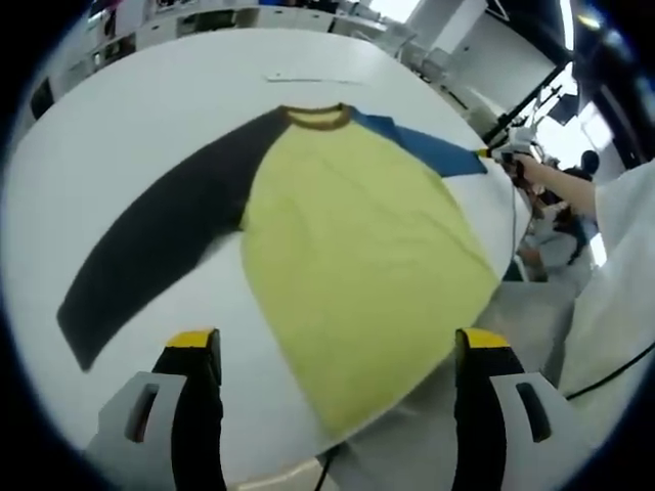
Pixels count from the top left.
1. Less than 200 in from the camera: is that where the point at 426,79 is?
(1) No
(2) Yes
2
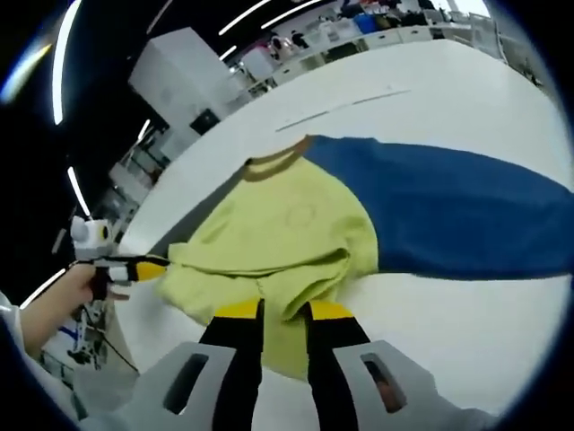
2. Less than 20 in from the camera: is that where the point at 167,347 is?
(1) Yes
(2) No
1
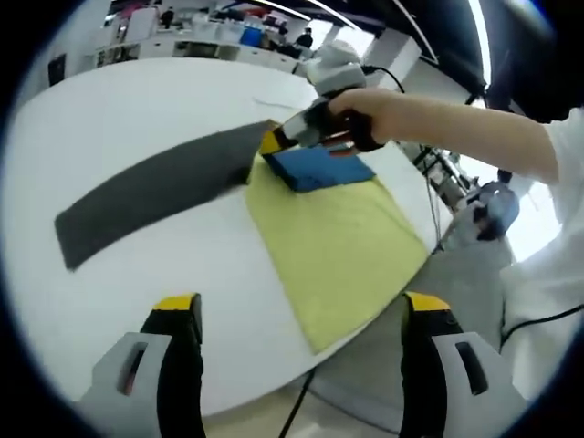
3. Less than 7 in from the camera: is that where the point at 291,213 is?
(1) Yes
(2) No
2
